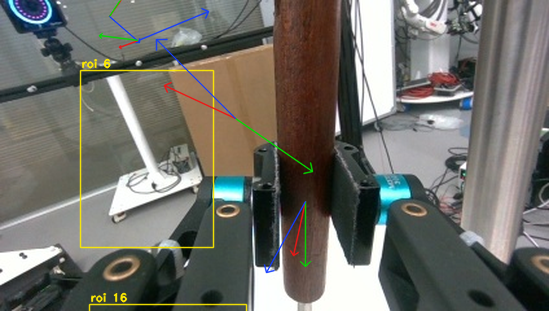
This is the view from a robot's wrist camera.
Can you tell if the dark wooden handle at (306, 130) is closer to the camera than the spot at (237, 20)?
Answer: yes
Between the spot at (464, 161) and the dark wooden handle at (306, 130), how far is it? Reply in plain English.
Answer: Around 2.08 m, point to point.
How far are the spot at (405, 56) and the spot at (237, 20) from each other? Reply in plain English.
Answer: It comes to 1.71 m.
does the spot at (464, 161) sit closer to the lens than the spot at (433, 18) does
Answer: yes
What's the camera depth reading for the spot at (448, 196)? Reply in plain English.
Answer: 1.56 m.
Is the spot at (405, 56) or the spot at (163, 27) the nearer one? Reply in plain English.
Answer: It looks like the spot at (163, 27) is nearer.
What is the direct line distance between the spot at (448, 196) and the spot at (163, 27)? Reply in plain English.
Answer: roughly 2.39 m
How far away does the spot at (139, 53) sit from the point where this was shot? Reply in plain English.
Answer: The camera is 2.28 m from the spot at (139, 53).
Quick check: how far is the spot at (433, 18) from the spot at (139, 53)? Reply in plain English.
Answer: Somewhere around 2.50 m.
